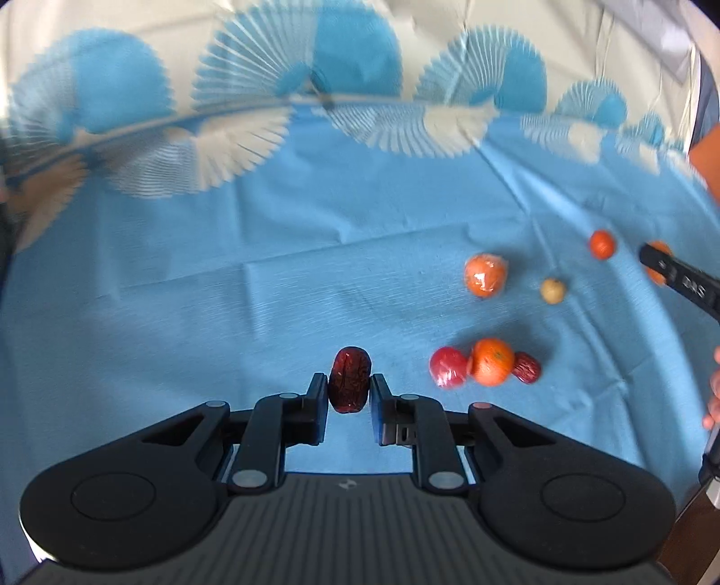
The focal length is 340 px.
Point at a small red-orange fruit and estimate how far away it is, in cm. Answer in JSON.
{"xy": [602, 245], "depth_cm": 31.3}
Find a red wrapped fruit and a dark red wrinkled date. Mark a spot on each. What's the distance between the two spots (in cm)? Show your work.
Red wrapped fruit: pixel (447, 367), depth ≈ 22.8 cm
Dark red wrinkled date: pixel (350, 378), depth ≈ 13.9 cm
Offset across the image ≈ 7.0 cm
Depth offset = 22.8 - 13.9 = 8.9 cm
Distance = √(offset across the image² + depth offset²) = √(7.0² + 8.9²) = 11.3 cm
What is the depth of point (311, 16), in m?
0.28
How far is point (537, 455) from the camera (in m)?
0.06
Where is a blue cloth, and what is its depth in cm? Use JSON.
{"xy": [225, 292], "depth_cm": 26.5}
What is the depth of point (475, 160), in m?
0.38
